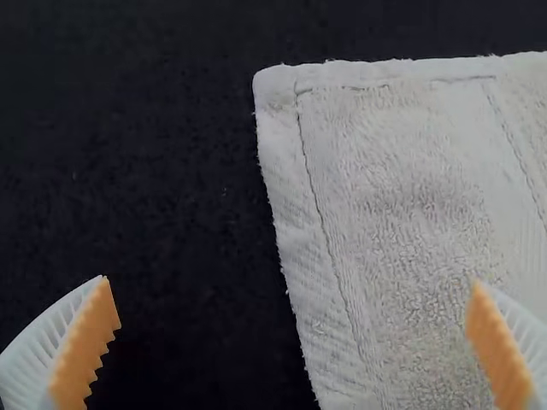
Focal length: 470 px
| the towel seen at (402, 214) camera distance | 0.131 m |
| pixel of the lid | not in the image |
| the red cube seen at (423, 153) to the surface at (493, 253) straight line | no red cube visible |
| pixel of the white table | white table not found |
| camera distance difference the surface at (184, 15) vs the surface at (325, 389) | 0.047 m |
